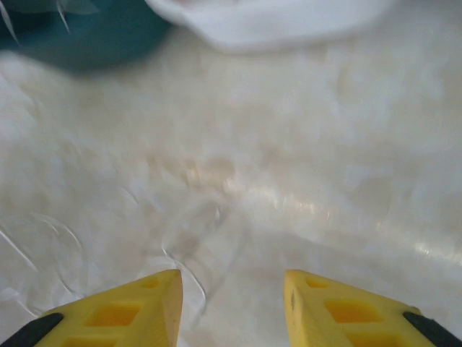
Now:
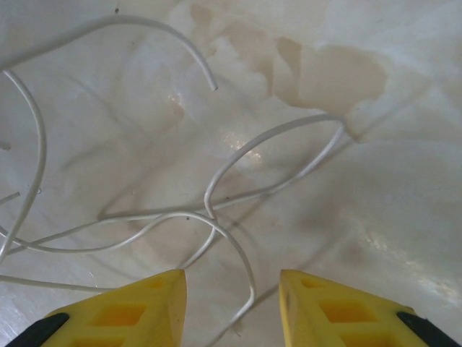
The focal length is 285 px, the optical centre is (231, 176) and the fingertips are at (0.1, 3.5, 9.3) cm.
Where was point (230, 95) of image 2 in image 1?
[174, 194]
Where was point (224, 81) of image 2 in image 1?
[169, 188]
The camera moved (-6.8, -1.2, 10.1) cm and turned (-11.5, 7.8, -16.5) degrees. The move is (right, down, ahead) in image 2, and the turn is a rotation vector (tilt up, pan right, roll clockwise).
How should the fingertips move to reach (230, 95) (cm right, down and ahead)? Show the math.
In image 1: (174, 194)
Lens distortion: small
Without the rotation = (174, 194) rotated by (11.5, -7.8, 16.5) degrees = (137, 113)
Shift in x = 137 - 230 = -93 px
Pixels from centre = 137 - 231 = -94 px
Depth = (focal length * move right - pixels from centre * move ahead) / shift = (285 * (-6.8) - (-94) * 10.1) / (-93) = (-1938 - (-949.4)) / (-93) = -988.6 / (-93) = 10.6 cm
Right of the camera = (x - centre x) * depth / focal length = (230 - 231) * 10.6 / 285 = 0.0 cm
Down from the camera = (y - centre y) * depth / focal length = (95 - 176) * 10.6 / 285 = -3.0 cm
Offset = (right, down, depth) - fingertips = (0.0, -3.0, 10.6) - (0.1, 3.5, 9.3) = (-0.1, -6.5, 1.3) cm
Between the fingers? no
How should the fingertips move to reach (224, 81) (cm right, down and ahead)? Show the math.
In image 1: (169, 188)
Lens distortion: small
Without the rotation = (169, 188) rotated by (11.5, -7.8, 16.5) degrees = (133, 105)
Shift in x = 133 - 224 = -91 px
Pixels from centre = 133 - 231 = -98 px
Depth = (focal length * move right - pixels from centre * move ahead) / shift = (285 * (-6.8) - (-98) * 10.1) / (-91) = (-1938 - (-989.8)) / (-91) = -948.2 / (-91) = 10.4 cm
Right of the camera = (x - centre x) * depth / focal length = (224 - 231) * 10.4 / 285 = -0.3 cm
Down from the camera = (y - centre y) * depth / focal length = (81 - 176) * 10.4 / 285 = -3.5 cm
Offset = (right, down, depth) - fingertips = (-0.3, -3.5, 10.4) - (0.1, 3.5, 9.3) = (-0.4, -7.0, 1.1) cm
Between the fingers? no
